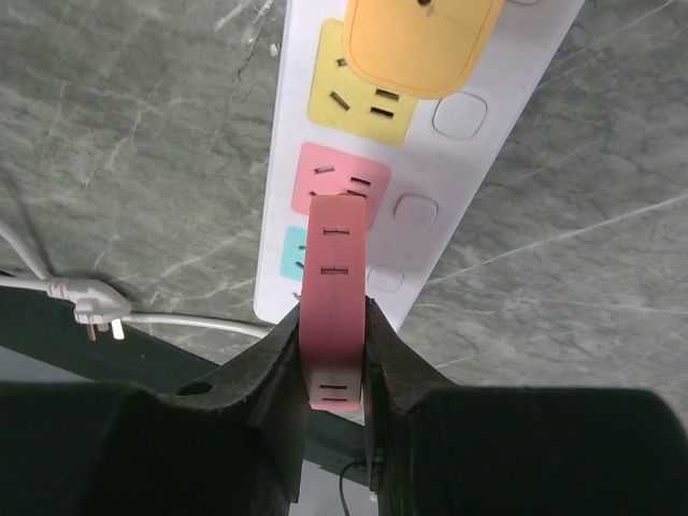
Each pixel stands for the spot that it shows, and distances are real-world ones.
The Euclidean distance from the spot at pixel (51, 372) to the spot at pixel (356, 176) measures 16.1 inches.
The actual distance between the spot at pixel (441, 39) and the spot at pixel (663, 342) is close to 9.6 inches.
The spot at pixel (663, 342) sits 9.4 inches from the camera.
Comparing the spot at pixel (51, 372) and the spot at pixel (267, 70), the smaller distance from the camera belongs to the spot at pixel (267, 70).
Between the spot at pixel (541, 180) and the spot at pixel (267, 70), the distance is 4.8 inches.
Measured from the camera, the spot at pixel (441, 39) is 3.2 inches away.
